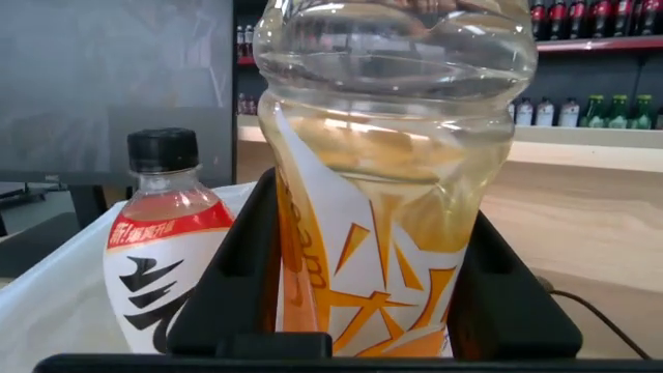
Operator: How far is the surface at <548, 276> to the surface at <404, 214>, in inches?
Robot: 17.4 inches.
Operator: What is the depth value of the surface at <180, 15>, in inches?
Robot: 16.3 inches.
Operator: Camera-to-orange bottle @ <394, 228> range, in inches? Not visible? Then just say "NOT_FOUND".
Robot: 3.1 inches.
